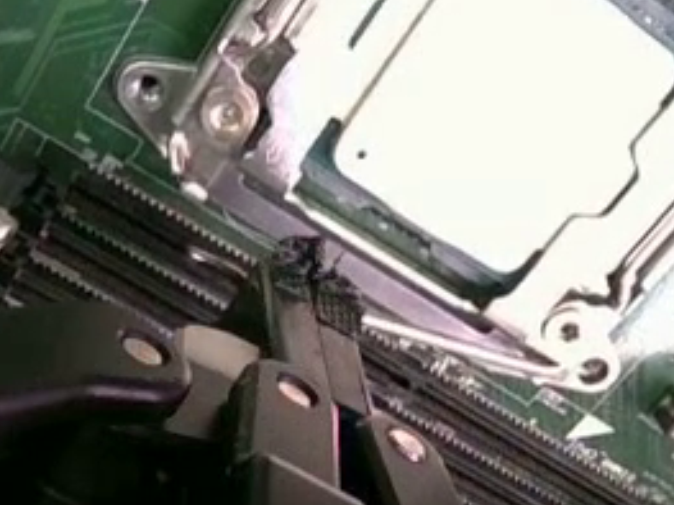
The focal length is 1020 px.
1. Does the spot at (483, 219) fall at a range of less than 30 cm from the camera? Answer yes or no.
Yes
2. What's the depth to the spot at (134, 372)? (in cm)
Maybe 10.5 cm.
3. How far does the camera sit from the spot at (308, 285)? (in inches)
I'd estimate 6.1 in.
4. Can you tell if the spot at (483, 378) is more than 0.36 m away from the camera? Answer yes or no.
No
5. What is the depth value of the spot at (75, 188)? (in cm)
The depth is 16.6 cm.
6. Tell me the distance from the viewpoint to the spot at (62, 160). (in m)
Somewhere near 0.168 m.
